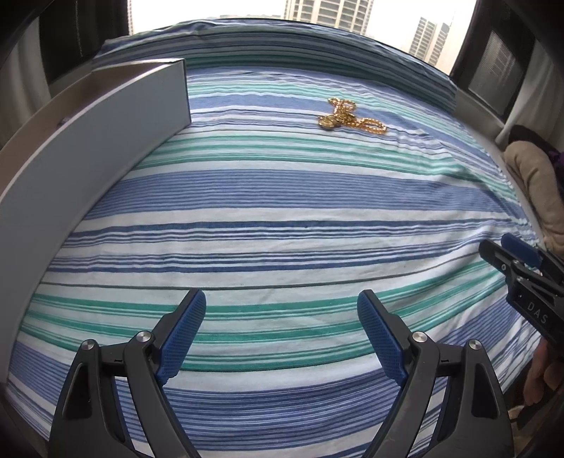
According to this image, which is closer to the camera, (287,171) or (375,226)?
(375,226)

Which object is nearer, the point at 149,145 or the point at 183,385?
the point at 183,385

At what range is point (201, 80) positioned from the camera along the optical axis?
35.1 cm

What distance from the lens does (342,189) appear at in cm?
21.9

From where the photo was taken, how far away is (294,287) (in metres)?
0.159

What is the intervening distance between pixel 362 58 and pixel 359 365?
0.666 m

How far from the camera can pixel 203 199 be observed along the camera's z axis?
0.192 meters

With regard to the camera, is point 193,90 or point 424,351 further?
point 193,90

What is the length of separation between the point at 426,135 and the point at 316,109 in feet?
0.748

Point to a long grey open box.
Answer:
[88, 148]

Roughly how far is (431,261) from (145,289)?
0.864 feet

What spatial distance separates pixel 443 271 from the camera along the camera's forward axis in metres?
0.177

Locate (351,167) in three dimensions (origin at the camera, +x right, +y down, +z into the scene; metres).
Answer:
(0.085, -0.078, 0.241)

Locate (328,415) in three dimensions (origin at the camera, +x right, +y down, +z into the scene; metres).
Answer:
(0.033, 0.126, 0.109)

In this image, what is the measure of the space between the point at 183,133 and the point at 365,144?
0.821 ft

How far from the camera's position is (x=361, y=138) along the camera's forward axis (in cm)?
28.1

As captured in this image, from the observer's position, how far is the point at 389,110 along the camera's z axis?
1.174ft

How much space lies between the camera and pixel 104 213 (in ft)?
0.560
